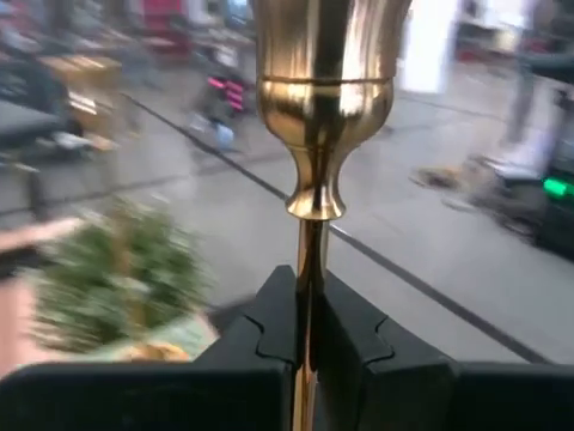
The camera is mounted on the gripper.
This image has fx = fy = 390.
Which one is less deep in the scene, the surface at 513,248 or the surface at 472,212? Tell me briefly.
Going with the surface at 513,248.

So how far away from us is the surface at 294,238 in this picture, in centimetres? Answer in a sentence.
Its depth is about 240 cm.

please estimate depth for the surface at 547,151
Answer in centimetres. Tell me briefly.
282 cm, roughly.

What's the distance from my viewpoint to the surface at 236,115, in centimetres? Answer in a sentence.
It's 388 cm away.

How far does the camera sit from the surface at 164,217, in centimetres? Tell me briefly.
42 cm.

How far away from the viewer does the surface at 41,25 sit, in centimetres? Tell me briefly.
Somewhere near 337 cm.

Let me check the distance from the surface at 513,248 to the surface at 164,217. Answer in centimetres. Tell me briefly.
About 244 cm.

